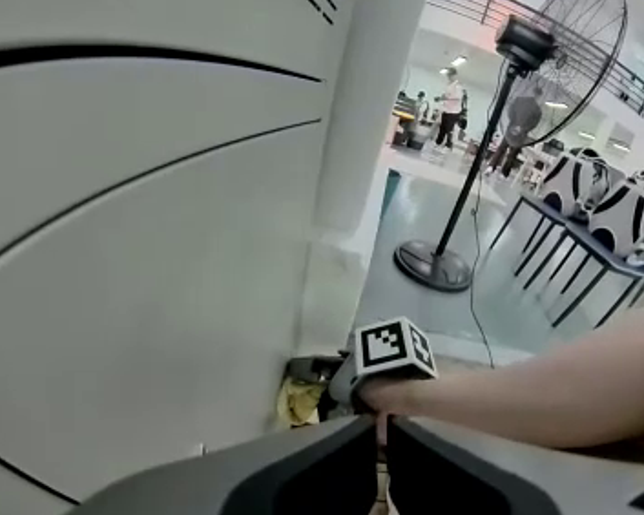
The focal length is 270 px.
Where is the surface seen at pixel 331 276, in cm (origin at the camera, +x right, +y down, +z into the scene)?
(1.1, 2.5, 36.0)

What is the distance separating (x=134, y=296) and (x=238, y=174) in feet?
0.24

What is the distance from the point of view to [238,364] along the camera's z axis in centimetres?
19.1

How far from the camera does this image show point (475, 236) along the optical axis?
175.5 cm

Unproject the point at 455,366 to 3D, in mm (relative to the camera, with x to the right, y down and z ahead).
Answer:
(507, 421, 928)

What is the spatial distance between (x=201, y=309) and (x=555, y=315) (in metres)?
1.66

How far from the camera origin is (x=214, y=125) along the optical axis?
0.10m

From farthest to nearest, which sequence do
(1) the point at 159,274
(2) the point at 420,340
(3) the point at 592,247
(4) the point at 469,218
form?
(4) the point at 469,218, (3) the point at 592,247, (2) the point at 420,340, (1) the point at 159,274

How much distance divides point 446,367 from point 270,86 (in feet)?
3.48

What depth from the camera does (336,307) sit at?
0.39 m

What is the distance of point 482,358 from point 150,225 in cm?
118.4

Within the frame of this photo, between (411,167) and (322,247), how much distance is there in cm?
310.8

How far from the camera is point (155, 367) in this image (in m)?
0.10

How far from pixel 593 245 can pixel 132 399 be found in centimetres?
156.5

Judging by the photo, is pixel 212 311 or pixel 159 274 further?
pixel 212 311

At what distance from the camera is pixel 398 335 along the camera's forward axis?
0.30m

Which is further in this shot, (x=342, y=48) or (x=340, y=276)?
(x=340, y=276)

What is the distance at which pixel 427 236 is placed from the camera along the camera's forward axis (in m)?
1.63

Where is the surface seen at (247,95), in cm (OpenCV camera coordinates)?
(-3.4, -7.0, 11.3)

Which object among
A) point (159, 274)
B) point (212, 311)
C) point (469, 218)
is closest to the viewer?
point (159, 274)

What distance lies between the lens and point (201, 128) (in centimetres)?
9.3

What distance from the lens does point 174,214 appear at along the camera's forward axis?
0.305ft

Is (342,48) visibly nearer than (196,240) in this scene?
No
